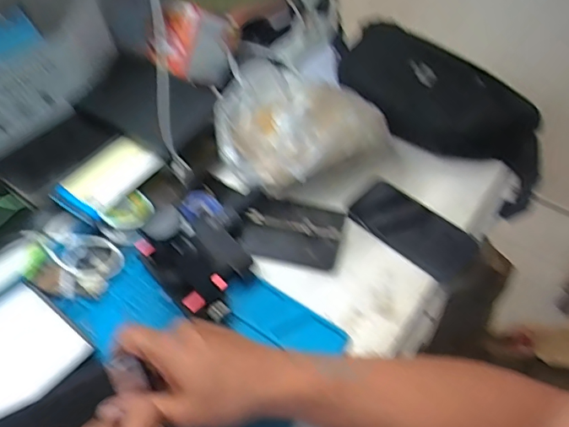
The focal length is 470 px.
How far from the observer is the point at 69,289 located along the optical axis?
0.478 meters

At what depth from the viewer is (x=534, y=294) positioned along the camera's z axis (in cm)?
135.1

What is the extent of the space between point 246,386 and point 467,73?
0.502 metres

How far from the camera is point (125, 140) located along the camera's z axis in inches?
22.03

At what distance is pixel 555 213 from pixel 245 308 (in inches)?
53.94

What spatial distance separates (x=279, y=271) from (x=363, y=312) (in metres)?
0.098

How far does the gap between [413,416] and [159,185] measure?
0.362 metres

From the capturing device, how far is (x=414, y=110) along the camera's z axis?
0.624m

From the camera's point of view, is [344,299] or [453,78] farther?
[453,78]

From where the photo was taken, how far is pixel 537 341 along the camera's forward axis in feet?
3.288

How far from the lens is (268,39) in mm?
824

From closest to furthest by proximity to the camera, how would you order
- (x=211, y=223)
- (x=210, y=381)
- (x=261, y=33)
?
(x=210, y=381) < (x=211, y=223) < (x=261, y=33)

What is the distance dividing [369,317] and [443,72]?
0.354 meters

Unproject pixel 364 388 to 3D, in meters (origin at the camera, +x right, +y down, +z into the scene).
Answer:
(0.064, 0.140, 0.377)

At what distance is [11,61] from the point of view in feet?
1.693

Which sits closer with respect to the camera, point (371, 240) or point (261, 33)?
point (371, 240)

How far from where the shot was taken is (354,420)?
0.371 meters

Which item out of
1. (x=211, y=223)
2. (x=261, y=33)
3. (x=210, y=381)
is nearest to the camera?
(x=210, y=381)

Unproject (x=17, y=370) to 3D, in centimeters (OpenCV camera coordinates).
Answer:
(-24.5, 14.4, 43.2)

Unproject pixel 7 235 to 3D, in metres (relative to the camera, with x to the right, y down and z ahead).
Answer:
(-0.306, 0.025, 0.520)

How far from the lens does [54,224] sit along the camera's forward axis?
52.1cm

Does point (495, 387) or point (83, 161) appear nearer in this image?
point (495, 387)

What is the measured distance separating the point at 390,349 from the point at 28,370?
0.342 meters
